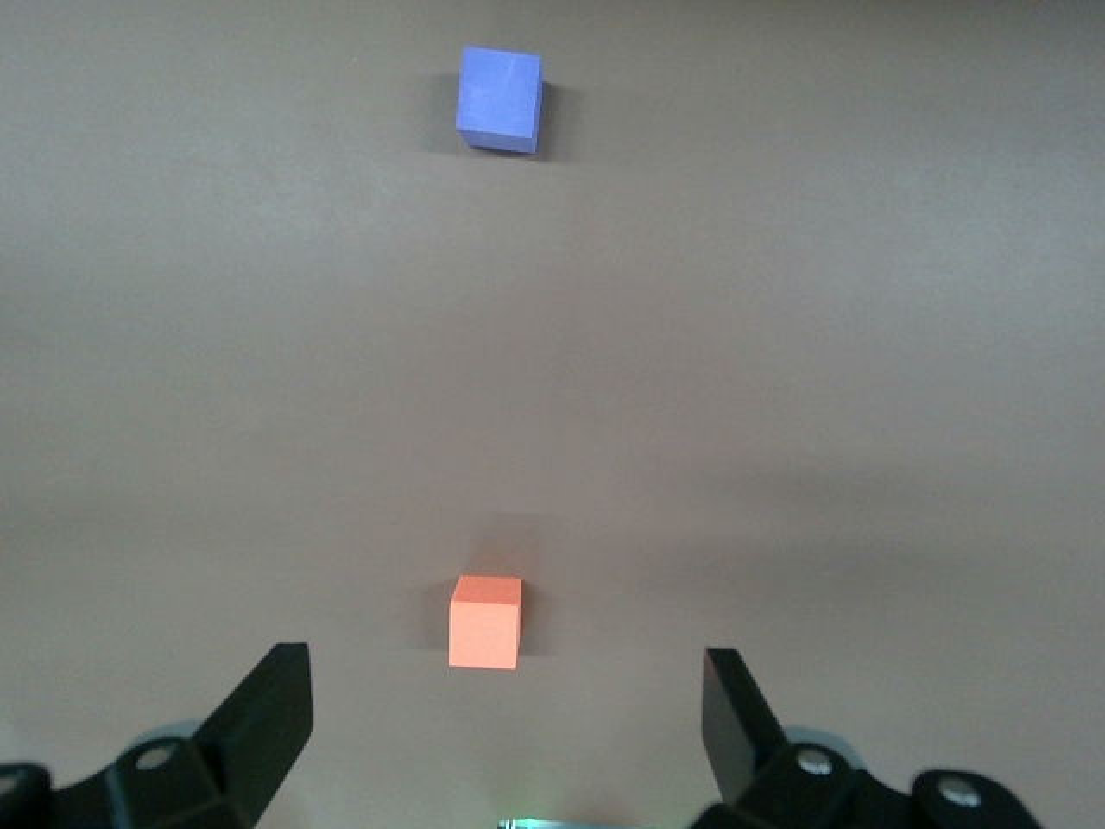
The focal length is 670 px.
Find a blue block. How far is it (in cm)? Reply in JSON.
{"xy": [501, 82], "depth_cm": 50.4}
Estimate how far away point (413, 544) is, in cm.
64.2
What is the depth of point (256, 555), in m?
0.64
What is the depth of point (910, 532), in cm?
63.8
